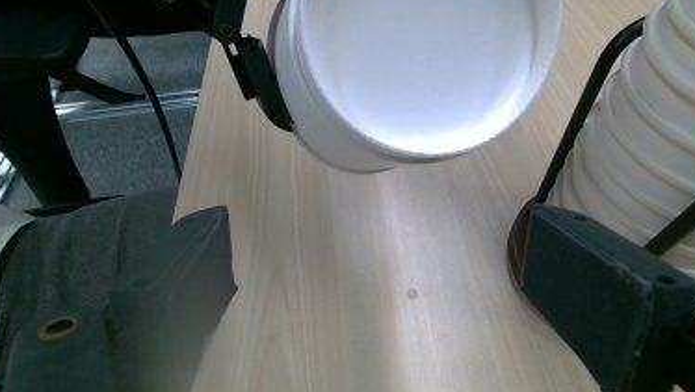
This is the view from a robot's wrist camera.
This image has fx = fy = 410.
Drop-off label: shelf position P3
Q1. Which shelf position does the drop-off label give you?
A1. The label gives shelf position P3.

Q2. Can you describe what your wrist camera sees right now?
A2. I see a light wood-grain tabletop with a round white object held by a black bracket above it. On the right is a white ribbed object with a black frame around it, and dark gripper fingers show at the lower left and right. Past the table's left edge there is a grey floor with some dark objects.

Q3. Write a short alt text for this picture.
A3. Gripper view of white objects on a wooden table

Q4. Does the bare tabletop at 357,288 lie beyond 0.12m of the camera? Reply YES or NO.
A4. YES.

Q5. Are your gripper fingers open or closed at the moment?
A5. They are open, with a wide gap between them.

